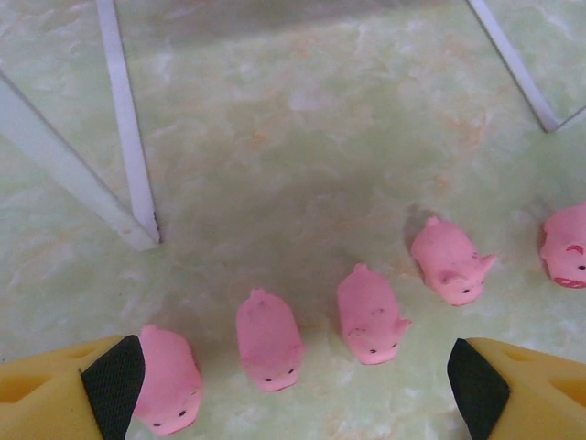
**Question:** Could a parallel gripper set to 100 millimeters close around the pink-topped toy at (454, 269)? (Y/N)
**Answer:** Y

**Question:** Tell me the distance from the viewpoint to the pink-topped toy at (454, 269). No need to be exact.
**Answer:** approximately 19 centimeters

